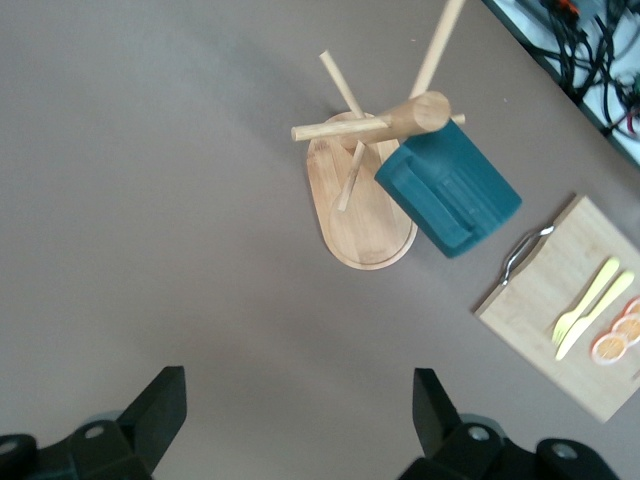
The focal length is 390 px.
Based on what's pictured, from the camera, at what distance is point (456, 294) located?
59.1 centimetres

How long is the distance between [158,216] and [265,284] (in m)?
0.169

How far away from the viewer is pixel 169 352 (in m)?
0.549

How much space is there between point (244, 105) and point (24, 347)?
441 mm

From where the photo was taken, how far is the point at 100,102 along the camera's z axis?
472mm

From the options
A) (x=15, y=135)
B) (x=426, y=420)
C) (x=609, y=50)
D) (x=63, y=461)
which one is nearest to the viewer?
(x=63, y=461)

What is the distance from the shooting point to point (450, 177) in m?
0.287

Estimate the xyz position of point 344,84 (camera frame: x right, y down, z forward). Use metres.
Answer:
(0.020, -0.154, 0.371)

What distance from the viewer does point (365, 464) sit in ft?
2.073

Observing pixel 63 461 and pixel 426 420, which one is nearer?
pixel 63 461

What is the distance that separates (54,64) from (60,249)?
226 millimetres

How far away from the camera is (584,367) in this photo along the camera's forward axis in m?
0.631

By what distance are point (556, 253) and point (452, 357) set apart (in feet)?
0.734

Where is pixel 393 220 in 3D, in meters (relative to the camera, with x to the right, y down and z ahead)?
(0.098, -0.033, 0.544)

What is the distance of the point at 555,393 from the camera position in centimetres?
65.4

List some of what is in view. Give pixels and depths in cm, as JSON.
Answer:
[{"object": "cup", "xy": [449, 184], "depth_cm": 28.6}]

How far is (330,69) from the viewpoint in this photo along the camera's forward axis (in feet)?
1.192

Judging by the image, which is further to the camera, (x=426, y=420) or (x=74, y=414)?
(x=74, y=414)
